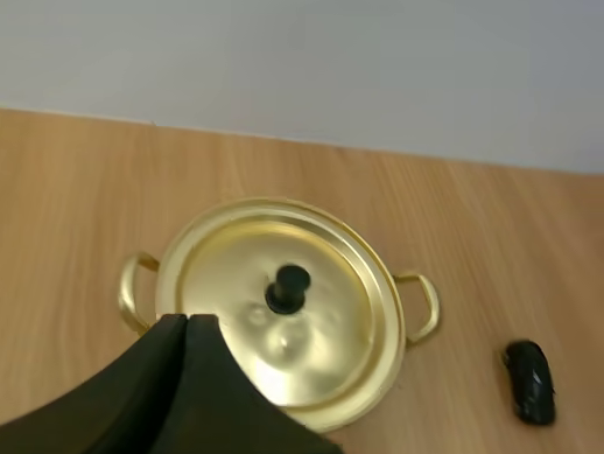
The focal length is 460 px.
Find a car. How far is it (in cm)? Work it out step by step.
Location: (531, 381)
Edges: (512, 387), (552, 378)
Apparent size = √((552 - 512)² + (387 - 378)²) = 41 px
Physical size ≈ 3.3 cm
Distance from the camera = focal length × physical size / apparent size = 460 × 3.3 / 41 = 37.0 cm
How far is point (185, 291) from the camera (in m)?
0.303
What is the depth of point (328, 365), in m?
0.285
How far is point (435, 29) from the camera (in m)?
0.405
